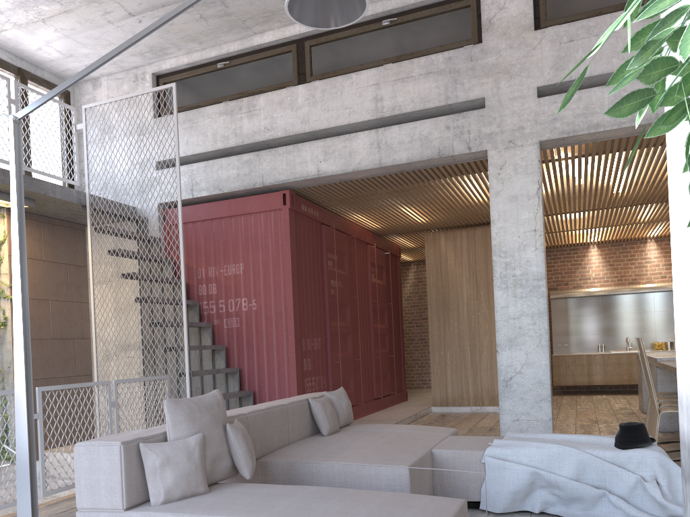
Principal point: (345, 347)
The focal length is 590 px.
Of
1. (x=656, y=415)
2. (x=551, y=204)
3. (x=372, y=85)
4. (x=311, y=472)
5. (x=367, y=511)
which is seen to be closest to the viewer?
(x=367, y=511)

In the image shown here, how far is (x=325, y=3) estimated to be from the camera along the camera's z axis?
10.2ft

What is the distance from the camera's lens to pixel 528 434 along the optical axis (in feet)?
14.6

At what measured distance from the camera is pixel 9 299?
7.09m

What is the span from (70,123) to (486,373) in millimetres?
7464

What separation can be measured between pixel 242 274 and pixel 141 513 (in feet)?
16.1

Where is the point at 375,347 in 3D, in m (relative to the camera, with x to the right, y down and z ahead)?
(0.53, -0.01, 10.17)

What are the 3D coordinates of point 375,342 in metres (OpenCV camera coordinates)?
(0.53, -0.08, 10.18)

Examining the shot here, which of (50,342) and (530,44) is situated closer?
(530,44)

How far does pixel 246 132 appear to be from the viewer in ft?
24.1

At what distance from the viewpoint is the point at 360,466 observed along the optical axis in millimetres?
3935

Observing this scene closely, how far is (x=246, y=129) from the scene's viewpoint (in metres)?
7.35

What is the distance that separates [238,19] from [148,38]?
3.94 feet

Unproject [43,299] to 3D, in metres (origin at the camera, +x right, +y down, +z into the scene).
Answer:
(-3.84, -0.61, 7.52)

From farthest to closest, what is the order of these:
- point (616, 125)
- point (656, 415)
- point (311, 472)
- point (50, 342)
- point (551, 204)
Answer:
point (551, 204) → point (50, 342) → point (616, 125) → point (656, 415) → point (311, 472)

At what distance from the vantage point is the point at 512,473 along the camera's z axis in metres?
4.09

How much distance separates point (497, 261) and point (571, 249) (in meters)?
8.00

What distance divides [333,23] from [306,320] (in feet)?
15.2

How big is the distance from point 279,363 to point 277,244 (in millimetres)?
1492

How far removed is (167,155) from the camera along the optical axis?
7.79 meters

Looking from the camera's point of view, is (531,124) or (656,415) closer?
(656,415)

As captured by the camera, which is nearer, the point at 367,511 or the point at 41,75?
the point at 367,511

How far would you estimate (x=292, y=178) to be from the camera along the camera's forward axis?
7.12 meters
